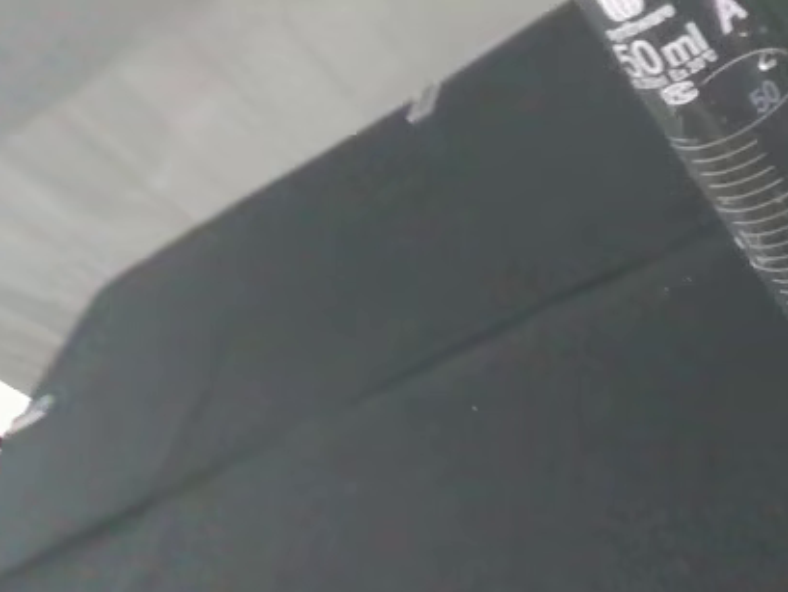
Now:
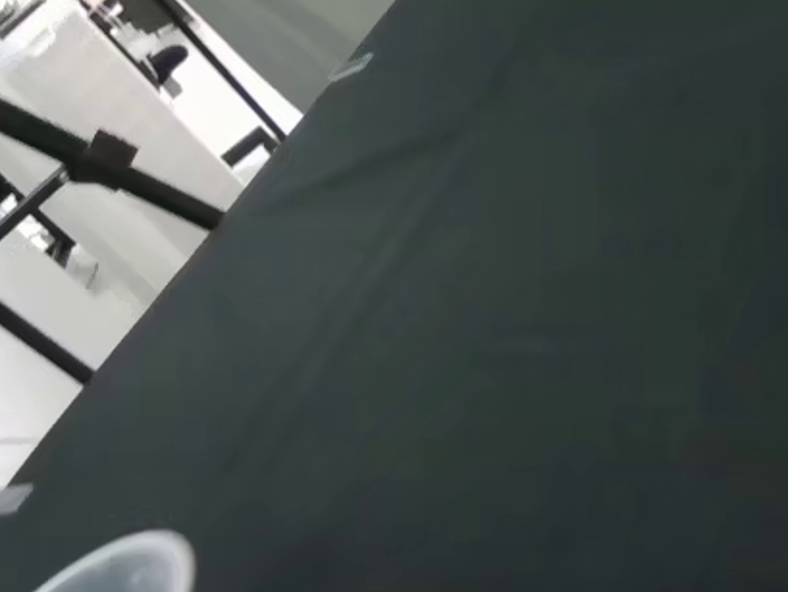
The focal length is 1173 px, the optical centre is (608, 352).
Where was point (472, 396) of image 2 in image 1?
out of view
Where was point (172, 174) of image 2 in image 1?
out of view
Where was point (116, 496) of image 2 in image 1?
out of view
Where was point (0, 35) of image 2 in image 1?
out of view
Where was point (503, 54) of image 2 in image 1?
[193, 401]
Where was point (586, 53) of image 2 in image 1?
[284, 399]
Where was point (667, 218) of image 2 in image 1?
out of view
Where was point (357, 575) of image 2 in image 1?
out of view
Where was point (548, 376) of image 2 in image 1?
out of view
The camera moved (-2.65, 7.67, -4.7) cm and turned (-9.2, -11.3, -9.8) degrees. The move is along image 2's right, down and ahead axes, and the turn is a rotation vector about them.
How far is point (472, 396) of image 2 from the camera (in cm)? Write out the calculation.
Match in image 1: out of view, so can't triangulate
Estimated depth: about 47.0 cm
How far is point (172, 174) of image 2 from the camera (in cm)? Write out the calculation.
Match in image 1: out of view, so can't triangulate
Estimated depth: about 284.6 cm
